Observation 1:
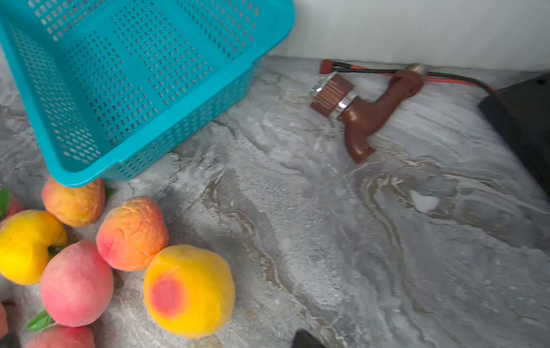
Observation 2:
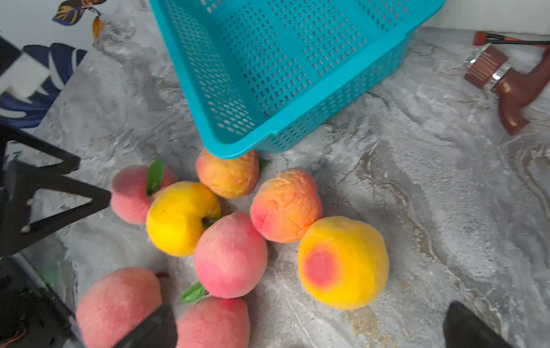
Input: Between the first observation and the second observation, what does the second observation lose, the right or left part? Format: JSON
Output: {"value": "right"}
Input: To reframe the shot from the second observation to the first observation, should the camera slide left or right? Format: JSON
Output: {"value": "right"}
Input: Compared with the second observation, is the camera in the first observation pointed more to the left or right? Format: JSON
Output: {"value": "right"}
